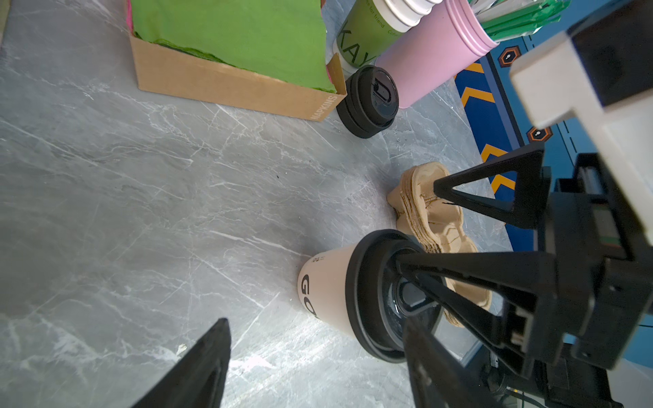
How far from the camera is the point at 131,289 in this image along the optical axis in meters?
0.177

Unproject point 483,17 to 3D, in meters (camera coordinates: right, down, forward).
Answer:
(0.214, -0.222, 0.297)

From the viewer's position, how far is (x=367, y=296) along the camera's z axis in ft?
0.509

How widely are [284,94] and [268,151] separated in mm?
62

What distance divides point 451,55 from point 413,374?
396 millimetres

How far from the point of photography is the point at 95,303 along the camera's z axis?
16.5 centimetres

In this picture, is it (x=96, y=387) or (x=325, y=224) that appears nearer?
(x=96, y=387)

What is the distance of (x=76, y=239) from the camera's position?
0.167m

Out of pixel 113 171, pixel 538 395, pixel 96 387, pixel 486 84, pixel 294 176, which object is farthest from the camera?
pixel 486 84

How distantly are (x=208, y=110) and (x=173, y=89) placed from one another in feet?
0.112

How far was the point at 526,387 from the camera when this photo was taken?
1.152ft

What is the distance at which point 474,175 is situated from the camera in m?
0.194

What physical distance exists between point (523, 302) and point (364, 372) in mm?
227

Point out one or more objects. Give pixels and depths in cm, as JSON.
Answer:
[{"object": "carrier", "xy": [424, 211], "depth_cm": 30.0}, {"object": "lid", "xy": [368, 292], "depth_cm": 15.5}]

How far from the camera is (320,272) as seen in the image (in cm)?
20.8

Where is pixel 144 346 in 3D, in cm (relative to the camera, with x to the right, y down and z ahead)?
(-13.3, 10.4, 17.4)

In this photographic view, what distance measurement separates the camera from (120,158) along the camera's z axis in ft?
0.629

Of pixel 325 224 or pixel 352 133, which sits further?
pixel 352 133
